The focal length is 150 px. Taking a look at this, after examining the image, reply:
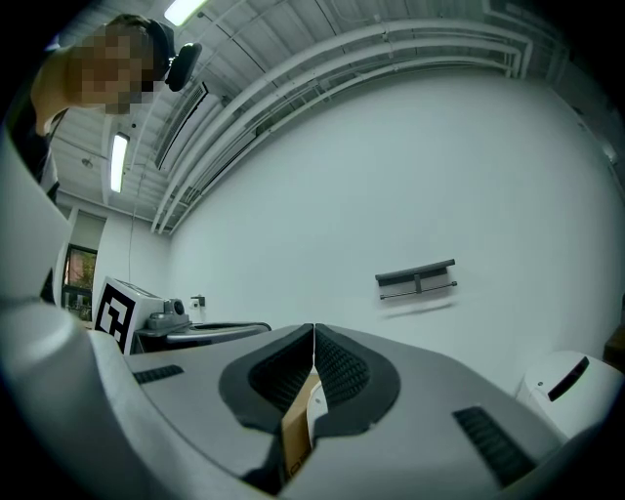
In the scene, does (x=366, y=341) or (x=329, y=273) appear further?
(x=329, y=273)

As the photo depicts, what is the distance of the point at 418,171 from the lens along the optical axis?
57.4cm

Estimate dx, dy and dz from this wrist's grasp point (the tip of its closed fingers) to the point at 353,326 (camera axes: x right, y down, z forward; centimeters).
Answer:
(17.3, 27.9, 48.1)

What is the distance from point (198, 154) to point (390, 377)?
218.3 centimetres

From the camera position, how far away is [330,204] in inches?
30.30

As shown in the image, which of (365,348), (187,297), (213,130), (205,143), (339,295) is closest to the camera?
(365,348)

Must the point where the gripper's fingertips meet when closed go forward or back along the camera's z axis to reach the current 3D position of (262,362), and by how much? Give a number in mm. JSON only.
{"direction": "back", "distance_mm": 54}

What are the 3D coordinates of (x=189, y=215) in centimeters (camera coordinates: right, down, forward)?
(-213.8, -59.9, 205.5)

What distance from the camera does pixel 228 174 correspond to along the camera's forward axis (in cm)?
157.2

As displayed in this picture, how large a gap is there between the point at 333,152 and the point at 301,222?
0.504 metres

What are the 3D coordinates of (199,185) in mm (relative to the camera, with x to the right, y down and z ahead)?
(-1646, -934, 1698)

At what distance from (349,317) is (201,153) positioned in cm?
214.3

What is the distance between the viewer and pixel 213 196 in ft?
5.360

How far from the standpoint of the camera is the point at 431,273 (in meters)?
0.487

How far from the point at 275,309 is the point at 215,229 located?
116.8 cm

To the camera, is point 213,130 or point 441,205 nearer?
point 441,205

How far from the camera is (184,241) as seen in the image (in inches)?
76.26

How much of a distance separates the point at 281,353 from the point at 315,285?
0.659m

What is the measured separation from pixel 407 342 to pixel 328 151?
1.121 metres

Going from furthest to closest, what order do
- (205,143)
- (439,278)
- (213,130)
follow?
1. (205,143)
2. (213,130)
3. (439,278)

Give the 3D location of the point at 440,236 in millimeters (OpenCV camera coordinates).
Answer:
(512, -54, 491)

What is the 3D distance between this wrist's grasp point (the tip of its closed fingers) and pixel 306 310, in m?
0.654

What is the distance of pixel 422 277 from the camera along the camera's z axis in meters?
0.501

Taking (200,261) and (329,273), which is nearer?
(329,273)

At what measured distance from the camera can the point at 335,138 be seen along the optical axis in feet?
2.840

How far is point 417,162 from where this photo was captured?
0.581 m

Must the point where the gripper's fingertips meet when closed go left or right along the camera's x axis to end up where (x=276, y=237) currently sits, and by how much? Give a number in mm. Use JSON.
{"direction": "left", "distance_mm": 230}
